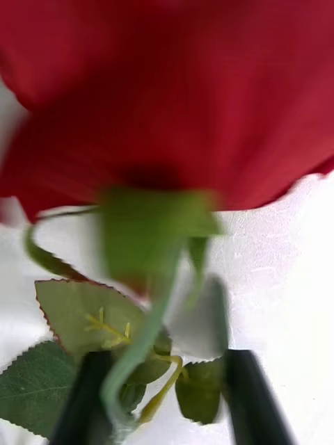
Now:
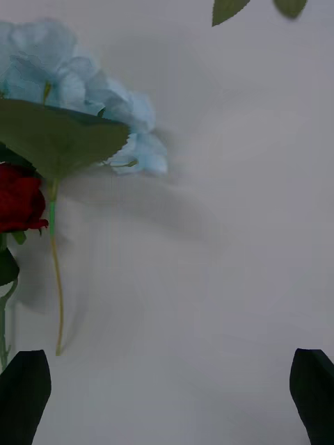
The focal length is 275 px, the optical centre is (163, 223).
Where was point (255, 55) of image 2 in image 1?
out of view
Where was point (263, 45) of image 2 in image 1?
out of view
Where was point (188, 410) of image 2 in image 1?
out of view
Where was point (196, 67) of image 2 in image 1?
out of view
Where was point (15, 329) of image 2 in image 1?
out of view
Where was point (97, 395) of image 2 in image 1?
out of view
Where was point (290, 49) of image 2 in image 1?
out of view
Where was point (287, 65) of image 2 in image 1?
out of view
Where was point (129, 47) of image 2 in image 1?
out of view
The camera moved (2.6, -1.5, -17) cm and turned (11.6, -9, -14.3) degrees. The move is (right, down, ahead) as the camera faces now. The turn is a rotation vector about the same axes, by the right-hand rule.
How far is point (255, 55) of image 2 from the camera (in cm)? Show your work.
In image 1: out of view, so can't triangulate
Depth by eye: about 23.4 cm
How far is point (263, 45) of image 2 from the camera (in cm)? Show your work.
In image 1: out of view, so can't triangulate
Depth by eye: about 23.2 cm
